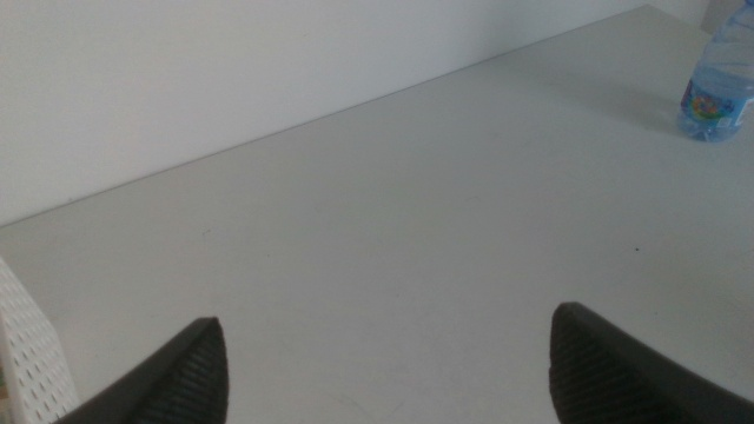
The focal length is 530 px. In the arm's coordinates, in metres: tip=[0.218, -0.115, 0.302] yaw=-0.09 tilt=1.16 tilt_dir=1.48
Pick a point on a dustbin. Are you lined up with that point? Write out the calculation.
Dustbin: pixel (24, 355)
Spot straight below the gripper: below the picture
Offset right in the picture ≈ -0.240 m
Offset up in the picture ≈ 0.126 m
Picture right, in the arm's axes = (cos(yaw), sin(yaw)) = (cos(-0.09), sin(-0.09)) = (0.996, -0.090)
Picture up, in the arm's axes = (-sin(yaw), cos(yaw)) = (0.090, 0.996)
Move = offset right × picture right + offset up × picture up = -0.240 × (0.996, -0.090) + 0.126 × (0.090, 0.996) = (-0.228, 0.147) m
Goal = tip + move = (0.218, -0.115) + (-0.228, 0.147) = (-0.010, 0.032) m
Length of the move = √((-0.228)² + 0.147²) = 0.271 m
Lined up (within 0.02 m)? 0.271 ≥ 0.02, so no
